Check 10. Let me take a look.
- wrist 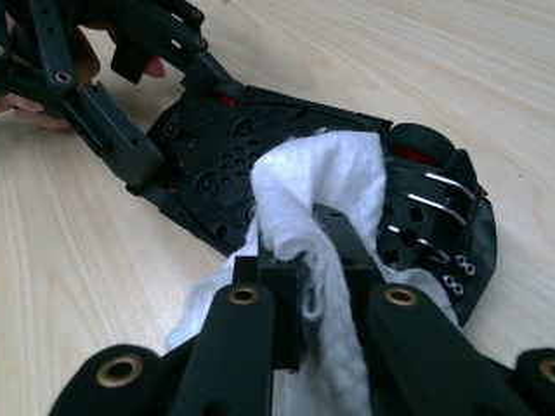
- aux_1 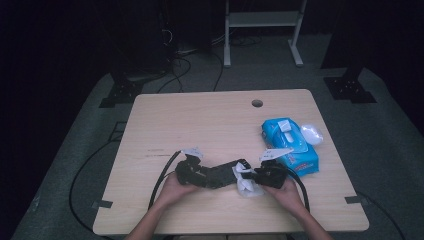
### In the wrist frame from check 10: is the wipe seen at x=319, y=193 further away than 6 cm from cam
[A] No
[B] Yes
B

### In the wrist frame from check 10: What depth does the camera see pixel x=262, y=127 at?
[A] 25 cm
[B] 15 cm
B

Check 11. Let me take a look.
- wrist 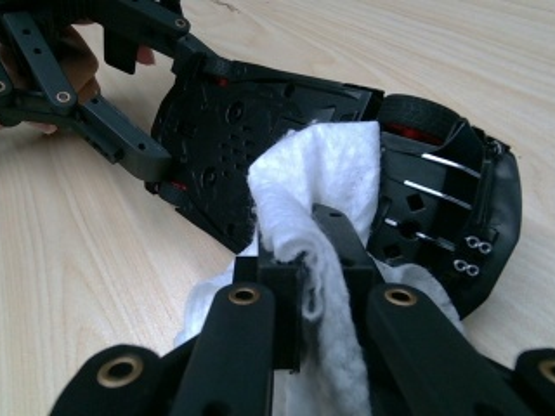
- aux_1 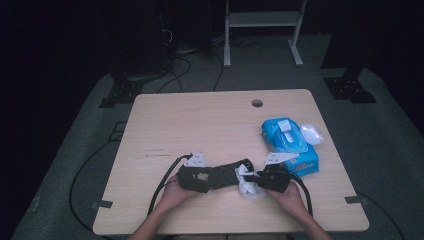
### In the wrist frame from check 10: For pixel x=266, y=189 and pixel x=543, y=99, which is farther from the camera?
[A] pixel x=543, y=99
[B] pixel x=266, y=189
A

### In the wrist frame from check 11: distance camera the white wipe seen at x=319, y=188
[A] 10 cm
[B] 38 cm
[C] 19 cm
A

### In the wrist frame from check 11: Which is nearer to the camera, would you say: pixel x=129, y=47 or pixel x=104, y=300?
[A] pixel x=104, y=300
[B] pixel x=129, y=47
A

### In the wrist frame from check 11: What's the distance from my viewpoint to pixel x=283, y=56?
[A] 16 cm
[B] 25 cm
B

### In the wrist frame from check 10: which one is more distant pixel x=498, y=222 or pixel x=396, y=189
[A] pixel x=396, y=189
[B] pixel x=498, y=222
B

